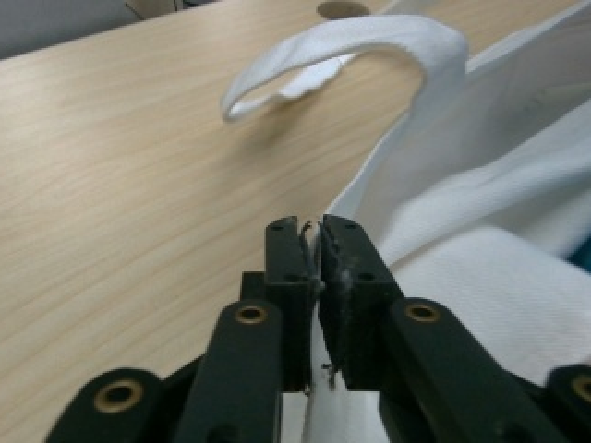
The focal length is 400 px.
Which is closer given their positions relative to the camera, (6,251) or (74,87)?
(6,251)

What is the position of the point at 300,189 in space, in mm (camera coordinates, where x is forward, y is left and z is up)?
(229, -2, 18)

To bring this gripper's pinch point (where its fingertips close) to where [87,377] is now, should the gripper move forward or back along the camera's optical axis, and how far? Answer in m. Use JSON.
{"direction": "forward", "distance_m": 0.041}

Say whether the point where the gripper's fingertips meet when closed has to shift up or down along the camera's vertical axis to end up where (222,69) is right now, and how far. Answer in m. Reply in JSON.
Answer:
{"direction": "up", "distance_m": 0.125}

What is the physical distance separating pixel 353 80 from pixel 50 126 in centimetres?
21.5

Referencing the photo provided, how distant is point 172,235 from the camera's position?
203 mm

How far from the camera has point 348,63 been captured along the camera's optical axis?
1.053ft

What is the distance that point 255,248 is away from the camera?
0.658 feet

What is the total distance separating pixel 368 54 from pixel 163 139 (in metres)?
0.187

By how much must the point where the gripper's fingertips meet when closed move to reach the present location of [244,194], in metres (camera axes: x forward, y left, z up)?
(0.110, 0.034, 0.023)

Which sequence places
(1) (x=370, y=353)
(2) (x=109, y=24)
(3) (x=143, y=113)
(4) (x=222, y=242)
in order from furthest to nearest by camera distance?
(2) (x=109, y=24), (3) (x=143, y=113), (4) (x=222, y=242), (1) (x=370, y=353)

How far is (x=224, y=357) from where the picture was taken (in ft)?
0.198

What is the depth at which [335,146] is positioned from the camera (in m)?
0.254

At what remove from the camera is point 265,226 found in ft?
0.690

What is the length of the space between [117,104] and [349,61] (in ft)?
0.594

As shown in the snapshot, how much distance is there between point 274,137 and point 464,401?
22.3 centimetres

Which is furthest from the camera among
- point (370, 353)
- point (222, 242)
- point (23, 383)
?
point (222, 242)

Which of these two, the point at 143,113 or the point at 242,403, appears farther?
the point at 143,113

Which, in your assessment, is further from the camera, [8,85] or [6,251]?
[8,85]

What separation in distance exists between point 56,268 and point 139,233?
4.1cm

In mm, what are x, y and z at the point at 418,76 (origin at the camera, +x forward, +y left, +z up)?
(315, -95, 113)

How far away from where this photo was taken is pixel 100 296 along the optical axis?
178 millimetres

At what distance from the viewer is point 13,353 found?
0.159 metres

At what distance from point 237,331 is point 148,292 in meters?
0.129

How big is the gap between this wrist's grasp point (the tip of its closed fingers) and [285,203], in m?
0.109

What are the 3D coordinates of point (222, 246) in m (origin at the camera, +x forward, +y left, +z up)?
(0.200, 0.037, -0.013)

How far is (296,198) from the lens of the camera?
8.82 inches
